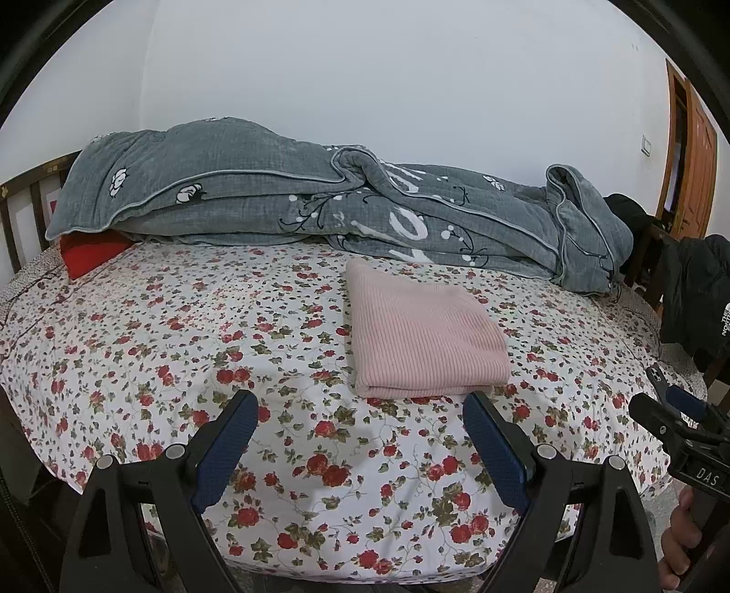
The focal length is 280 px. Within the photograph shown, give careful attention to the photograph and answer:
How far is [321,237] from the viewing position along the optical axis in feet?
2.341

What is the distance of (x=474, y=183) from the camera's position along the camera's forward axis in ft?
2.490

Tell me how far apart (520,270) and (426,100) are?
617 millimetres

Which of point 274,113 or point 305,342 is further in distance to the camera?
point 274,113

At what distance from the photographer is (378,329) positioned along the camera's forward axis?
321 millimetres

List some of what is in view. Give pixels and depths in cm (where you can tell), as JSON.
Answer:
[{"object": "slatted headboard", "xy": [27, 205]}, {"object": "red pillow", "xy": [93, 256]}, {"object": "black jacket", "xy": [697, 292]}, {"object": "pink knitted garment", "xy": [421, 332], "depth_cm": 32.1}, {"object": "plain white wall", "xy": [388, 68]}, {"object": "floral bedsheet", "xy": [183, 329], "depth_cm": 35.8}]

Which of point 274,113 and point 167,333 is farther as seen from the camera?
point 274,113

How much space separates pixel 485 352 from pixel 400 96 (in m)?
0.841

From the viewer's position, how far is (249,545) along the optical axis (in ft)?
0.566

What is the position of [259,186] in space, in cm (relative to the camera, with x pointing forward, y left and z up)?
(53.7, 21.8, 28.3)

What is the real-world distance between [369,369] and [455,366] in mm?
93

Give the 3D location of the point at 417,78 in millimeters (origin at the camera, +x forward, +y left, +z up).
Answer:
(646, -183, 768)

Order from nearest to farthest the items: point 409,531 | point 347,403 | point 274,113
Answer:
point 409,531
point 347,403
point 274,113

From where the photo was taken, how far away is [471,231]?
616 millimetres

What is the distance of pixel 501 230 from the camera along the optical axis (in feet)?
1.975

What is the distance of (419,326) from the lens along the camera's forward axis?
330 millimetres

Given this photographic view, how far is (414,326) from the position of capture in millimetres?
328

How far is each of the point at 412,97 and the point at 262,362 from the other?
89.0cm
